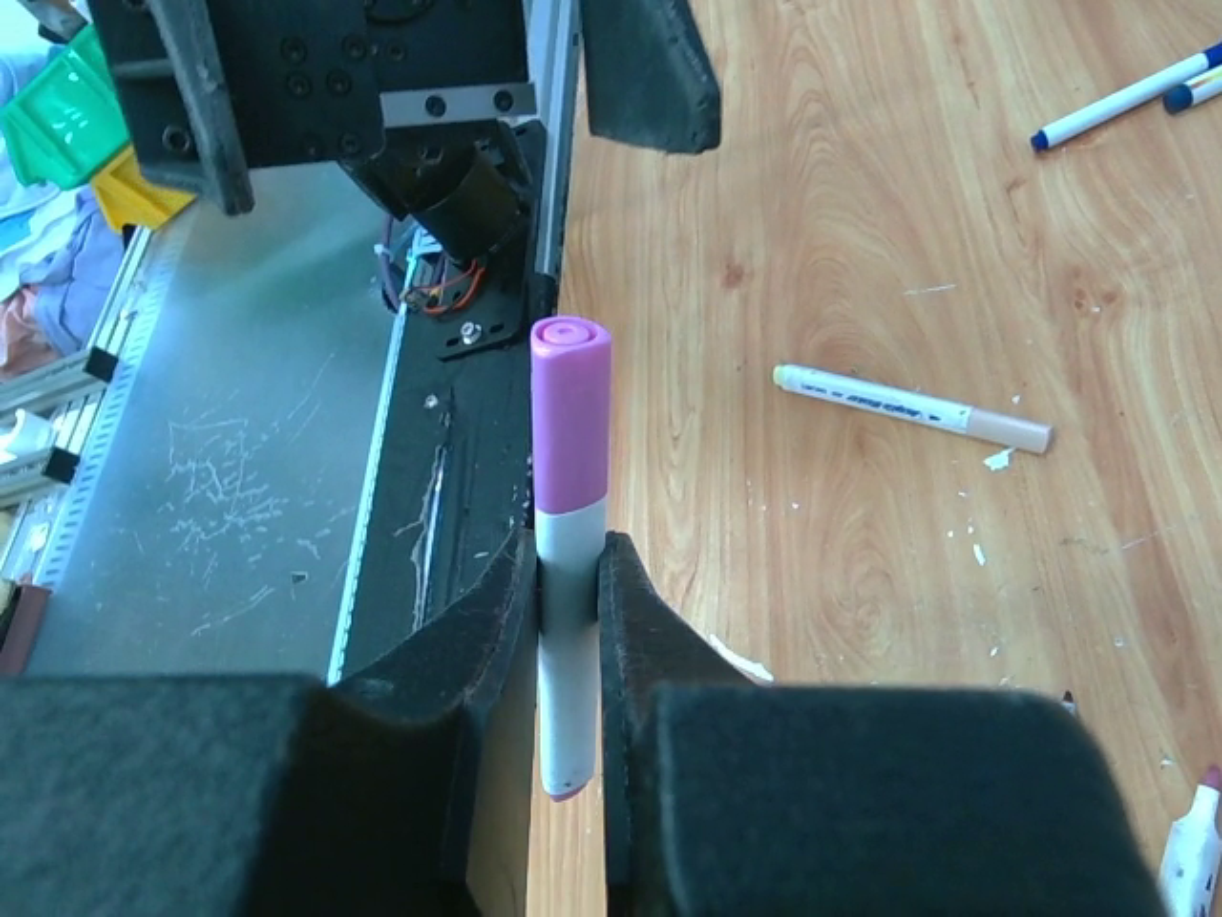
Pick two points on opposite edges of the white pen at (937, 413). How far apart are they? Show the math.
True span ≈ 12.2 cm
Endpoints: (773, 372), (1049, 441)
Span in the image = √((1049 - 773)² + (441 - 372)²) = 284 px
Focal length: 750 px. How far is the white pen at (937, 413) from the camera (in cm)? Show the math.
Distance from the camera = focal length · true span / span in the image = 750 · 12.2 / 284 = 32.2 cm
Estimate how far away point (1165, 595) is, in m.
0.260
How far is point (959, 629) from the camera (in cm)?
28.7
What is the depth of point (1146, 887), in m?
0.029
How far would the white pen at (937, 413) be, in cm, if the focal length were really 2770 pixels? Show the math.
Distance from the camera = focal length · true span / span in the image = 2770 · 12.2 / 284 = 119.0 cm
